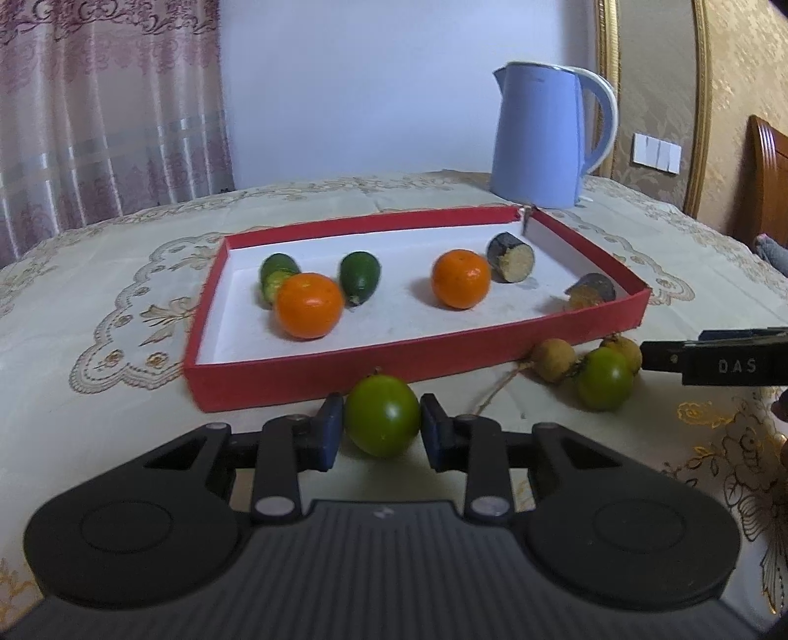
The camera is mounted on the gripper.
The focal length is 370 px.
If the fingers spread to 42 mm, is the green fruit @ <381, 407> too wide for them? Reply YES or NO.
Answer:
NO
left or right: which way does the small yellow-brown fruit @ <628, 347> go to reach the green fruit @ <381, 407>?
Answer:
left
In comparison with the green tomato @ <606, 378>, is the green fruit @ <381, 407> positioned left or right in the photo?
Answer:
left
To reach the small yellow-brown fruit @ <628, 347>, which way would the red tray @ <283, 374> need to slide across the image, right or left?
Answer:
right
